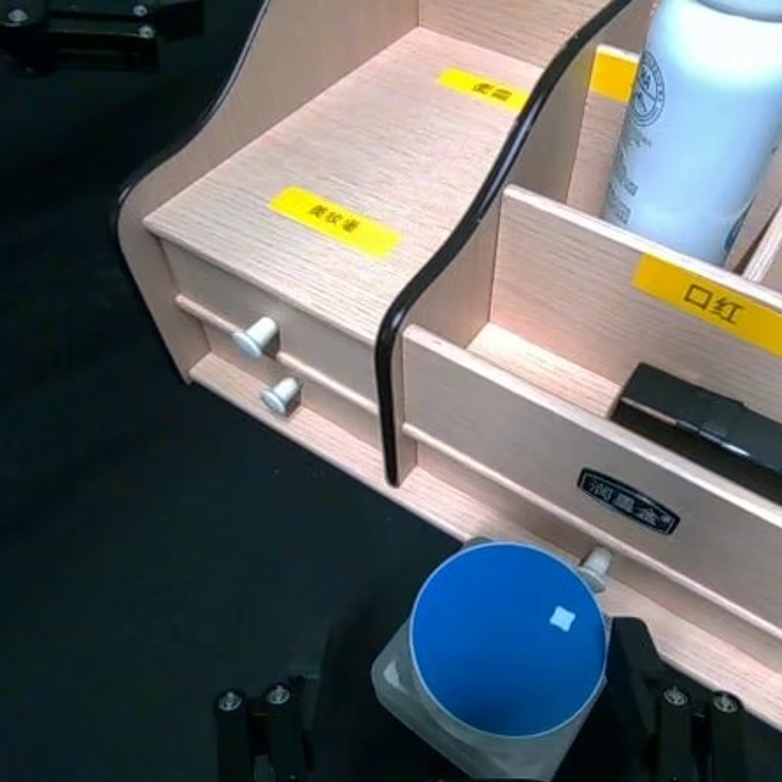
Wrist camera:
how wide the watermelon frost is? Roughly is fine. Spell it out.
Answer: five centimetres
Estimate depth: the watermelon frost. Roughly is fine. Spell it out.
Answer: nineteen centimetres
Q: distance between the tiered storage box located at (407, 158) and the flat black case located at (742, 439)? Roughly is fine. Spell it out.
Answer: sixteen centimetres
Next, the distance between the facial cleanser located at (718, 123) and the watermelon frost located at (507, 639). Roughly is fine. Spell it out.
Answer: fifteen centimetres
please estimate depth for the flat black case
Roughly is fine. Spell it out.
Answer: twenty-one centimetres
